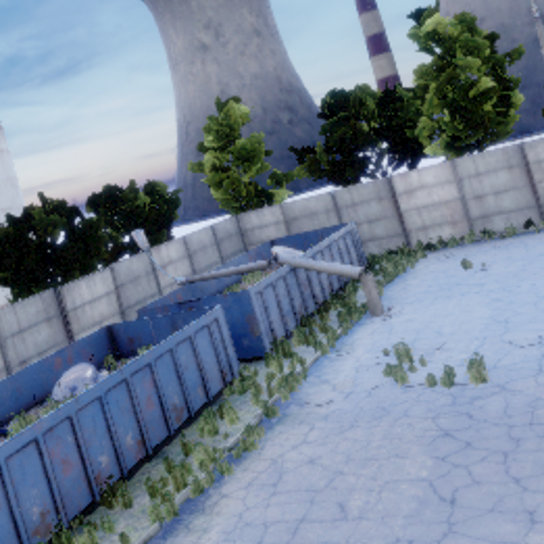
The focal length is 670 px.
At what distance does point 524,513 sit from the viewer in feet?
34.9

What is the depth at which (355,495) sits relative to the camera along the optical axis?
12.2 metres

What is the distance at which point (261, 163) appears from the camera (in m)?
38.5

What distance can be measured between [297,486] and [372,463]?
145 centimetres

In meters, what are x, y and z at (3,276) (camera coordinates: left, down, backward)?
(10.66, 0.16, -25.18)

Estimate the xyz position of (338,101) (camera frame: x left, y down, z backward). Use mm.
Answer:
(-3556, -9724, -37653)

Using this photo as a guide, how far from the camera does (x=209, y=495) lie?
13.4 metres

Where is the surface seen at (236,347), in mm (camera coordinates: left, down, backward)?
(1261, 2291, -21588)

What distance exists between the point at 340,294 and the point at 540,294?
737 cm

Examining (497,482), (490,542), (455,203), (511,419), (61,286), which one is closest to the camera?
(490,542)

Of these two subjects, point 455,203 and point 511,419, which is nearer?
point 511,419

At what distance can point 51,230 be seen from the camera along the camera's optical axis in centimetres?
2741

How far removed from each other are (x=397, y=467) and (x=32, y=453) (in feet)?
21.8

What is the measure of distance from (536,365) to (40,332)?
15.0 m

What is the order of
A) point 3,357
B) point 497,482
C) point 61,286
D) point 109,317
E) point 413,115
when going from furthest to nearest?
point 413,115 → point 109,317 → point 61,286 → point 3,357 → point 497,482

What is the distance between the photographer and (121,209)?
3420cm

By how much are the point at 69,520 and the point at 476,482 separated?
739 centimetres

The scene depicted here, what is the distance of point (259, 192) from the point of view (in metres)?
38.4

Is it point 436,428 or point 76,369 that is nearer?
point 436,428

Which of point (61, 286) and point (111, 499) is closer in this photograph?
point (111, 499)

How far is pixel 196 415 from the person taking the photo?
17782mm

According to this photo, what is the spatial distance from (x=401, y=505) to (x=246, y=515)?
2.65 metres

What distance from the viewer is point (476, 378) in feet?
51.1
